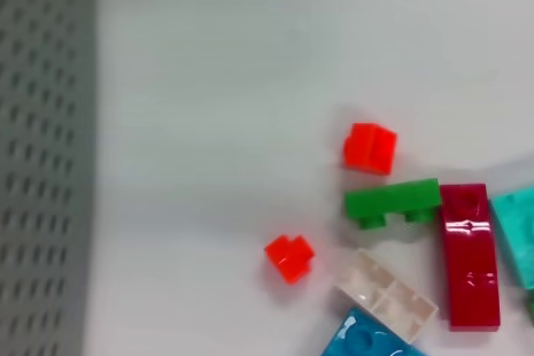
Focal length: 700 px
How far is the teal block at column 527, row 214 from where the picture was taken? I need it in cm. No need to be exact. -> 23
Say how far the green block at column 415, row 198 is from the teal block at column 527, row 214. I need it in cm. No need to be exact. -> 4
Measure longest side of the dark red bar at column 465, row 209. I need it in cm. No need to be exact. -> 5
